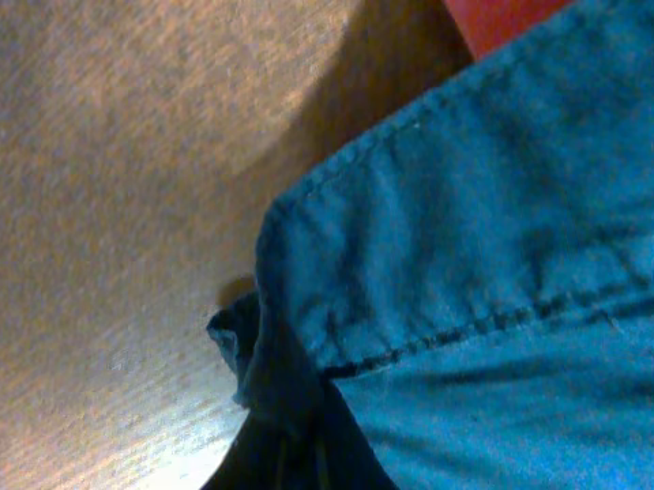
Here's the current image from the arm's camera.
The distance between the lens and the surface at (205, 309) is 0.10 m.
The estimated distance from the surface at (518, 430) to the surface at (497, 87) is 0.07 m.
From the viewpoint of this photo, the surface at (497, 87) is 0.08 m away.
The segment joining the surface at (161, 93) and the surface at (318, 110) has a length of 0.03 m.
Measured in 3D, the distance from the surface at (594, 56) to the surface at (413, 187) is 0.04 m.
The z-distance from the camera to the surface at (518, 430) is 0.10 m.
